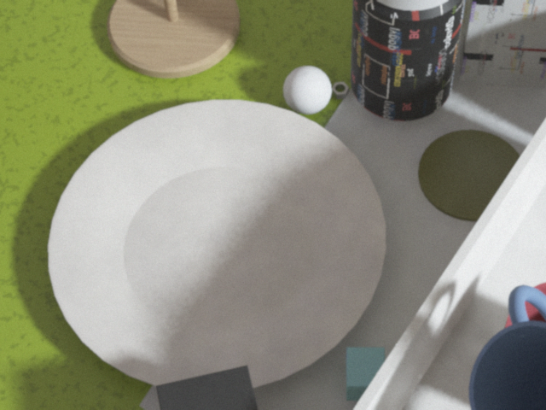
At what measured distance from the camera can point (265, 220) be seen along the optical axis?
0.852 meters

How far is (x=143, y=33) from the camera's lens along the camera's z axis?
0.949 m

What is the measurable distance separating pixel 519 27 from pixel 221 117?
248mm

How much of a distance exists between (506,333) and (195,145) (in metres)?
0.349

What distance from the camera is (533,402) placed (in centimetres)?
67.4

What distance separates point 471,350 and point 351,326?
0.294ft

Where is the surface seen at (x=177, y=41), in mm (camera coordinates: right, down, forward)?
(-83, -142, 943)

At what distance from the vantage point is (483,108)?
906 mm

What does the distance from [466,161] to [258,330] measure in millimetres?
221

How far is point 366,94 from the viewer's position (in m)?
0.887

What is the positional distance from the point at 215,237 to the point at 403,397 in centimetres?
19.9

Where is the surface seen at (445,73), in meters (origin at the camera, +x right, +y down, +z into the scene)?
(0.137, -0.104, 0.864)

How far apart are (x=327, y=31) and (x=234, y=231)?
0.221 m

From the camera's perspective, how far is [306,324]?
0.795 meters

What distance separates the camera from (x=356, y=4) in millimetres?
822

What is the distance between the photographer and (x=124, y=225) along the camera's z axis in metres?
0.855

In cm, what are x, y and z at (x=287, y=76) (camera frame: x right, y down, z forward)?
(1.2, -10.6, 89.7)

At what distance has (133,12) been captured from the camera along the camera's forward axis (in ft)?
3.159
